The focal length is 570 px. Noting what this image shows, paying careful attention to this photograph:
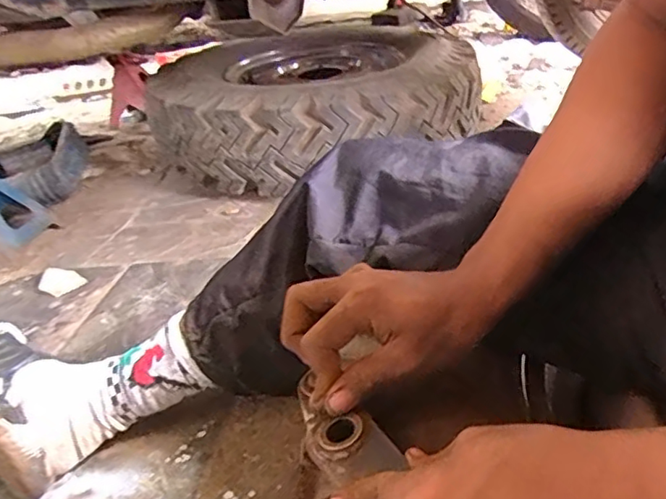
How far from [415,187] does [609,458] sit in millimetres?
316

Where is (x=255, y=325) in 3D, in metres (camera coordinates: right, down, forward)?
(-0.074, 0.078, 0.617)

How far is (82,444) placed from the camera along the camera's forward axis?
26.24 inches

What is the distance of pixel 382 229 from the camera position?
52.7cm

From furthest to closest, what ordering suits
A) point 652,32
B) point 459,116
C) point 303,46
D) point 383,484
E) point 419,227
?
1. point 303,46
2. point 459,116
3. point 419,227
4. point 652,32
5. point 383,484

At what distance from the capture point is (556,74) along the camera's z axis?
1.71m

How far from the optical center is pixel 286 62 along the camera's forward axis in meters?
1.47

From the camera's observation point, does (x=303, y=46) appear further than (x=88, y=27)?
Yes

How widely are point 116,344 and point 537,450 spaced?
730mm

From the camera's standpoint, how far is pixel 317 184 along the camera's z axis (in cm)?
57.4

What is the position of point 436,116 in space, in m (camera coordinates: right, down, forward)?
(0.216, -0.274, 1.143)

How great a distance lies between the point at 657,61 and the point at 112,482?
65.5 centimetres

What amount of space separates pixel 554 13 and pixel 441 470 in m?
1.71

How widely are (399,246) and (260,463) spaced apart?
312mm

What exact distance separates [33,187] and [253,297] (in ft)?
2.81

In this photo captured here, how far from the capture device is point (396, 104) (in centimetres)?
111.1

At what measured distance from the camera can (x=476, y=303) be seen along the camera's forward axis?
0.37 metres

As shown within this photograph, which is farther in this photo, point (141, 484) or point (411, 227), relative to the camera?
point (141, 484)

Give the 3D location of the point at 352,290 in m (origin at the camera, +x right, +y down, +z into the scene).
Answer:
(0.015, 0.027, 0.388)

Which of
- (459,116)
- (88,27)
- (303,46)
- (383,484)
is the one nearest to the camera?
(383,484)

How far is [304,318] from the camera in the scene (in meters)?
0.41

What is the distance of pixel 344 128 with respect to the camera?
1.08 m

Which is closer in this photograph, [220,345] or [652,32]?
[652,32]
